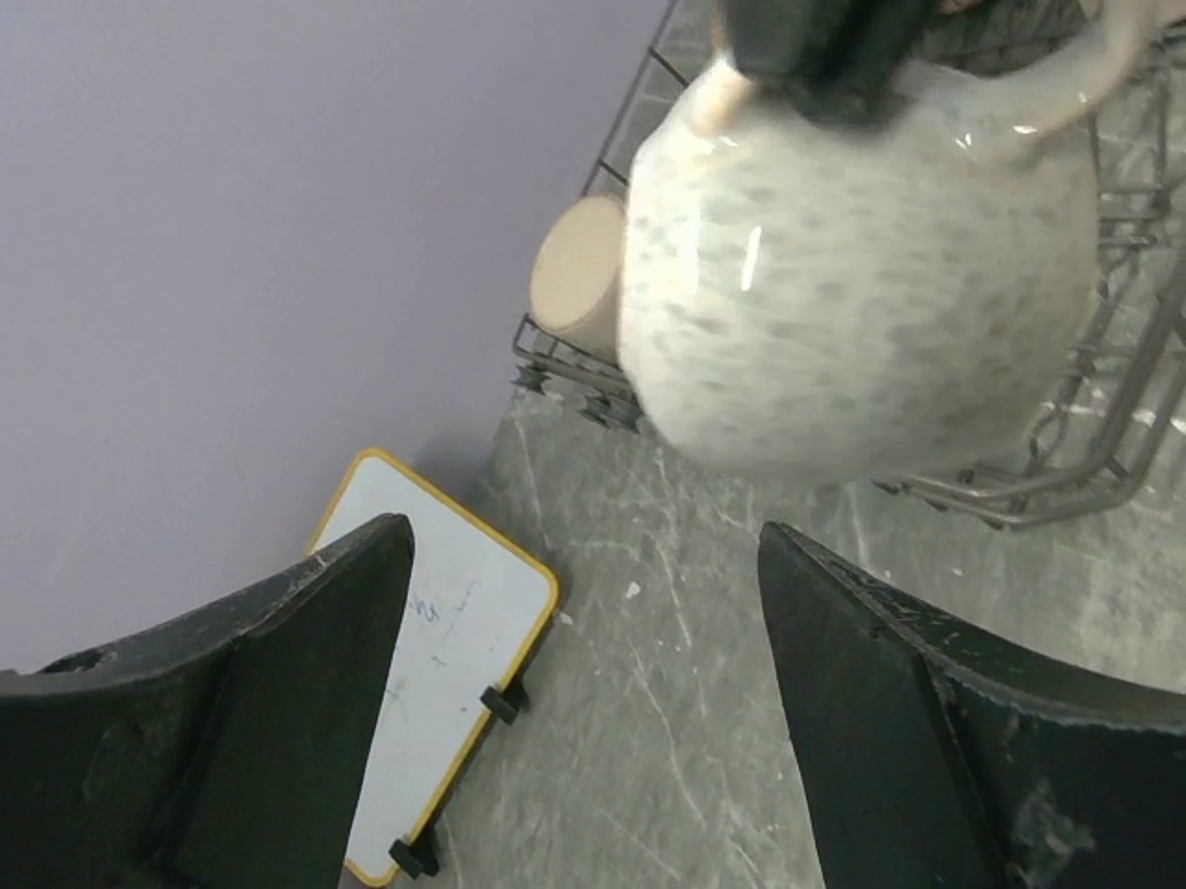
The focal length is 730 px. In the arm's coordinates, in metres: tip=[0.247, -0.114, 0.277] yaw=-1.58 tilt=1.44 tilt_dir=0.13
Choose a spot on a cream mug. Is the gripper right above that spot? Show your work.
Cream mug: pixel (855, 304)
Where the gripper would land: (1055, 708)
Gap right in the picture ~ 0.059 m, ignoring height (the point only appears left of the landing spot because of the viewpoint)
Gap up in the picture ~ 0.033 m
Picture right, in the arm's axes = (cos(yaw), sin(yaw)) = (cos(-1.58), sin(-1.58)) = (-0.009, -1.000)
Picture up, in the arm's axes = (-sin(yaw), cos(yaw)) = (1.000, -0.009)
Move = gap right * picture right + gap up * picture up = 0.059 * (-0.009, -1.000) + 0.033 * (1.000, -0.009) = (0.032, -0.059) m
New position = tip + move = (0.247, -0.114) + (0.032, -0.059) = (0.279, -0.173) m
Distance to move = sqrt(0.032**2 + (-0.059)**2) = 0.067 m
Lined up (within 0.02 m)? 0.067 >= 0.02, so no
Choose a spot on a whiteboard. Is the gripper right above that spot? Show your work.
Whiteboard: pixel (484, 597)
Where the gripper would land: (1055, 708)
Gap right in the picture ~ -0.354 m
Gap up in the picture ~ 0.118 m
Picture right, in the arm's axes = (cos(yaw), sin(yaw)) = (cos(-1.58), sin(-1.58)) = (-0.009, -1.000)
Picture up, in the arm's axes = (-sin(yaw), cos(yaw)) = (1.000, -0.009)
Move = gap right * picture right + gap up * picture up = -0.354 * (-0.009, -1.000) + 0.118 * (1.000, -0.009) = (0.121, 0.353) m
New position = tip + move = (0.247, -0.114) + (0.121, 0.353) = (0.368, 0.239) m
Distance to move = sqrt(0.121**2 + 0.353**2) = 0.373 m
Lined up (within 0.02 m)? 0.373 >= 0.02, so no
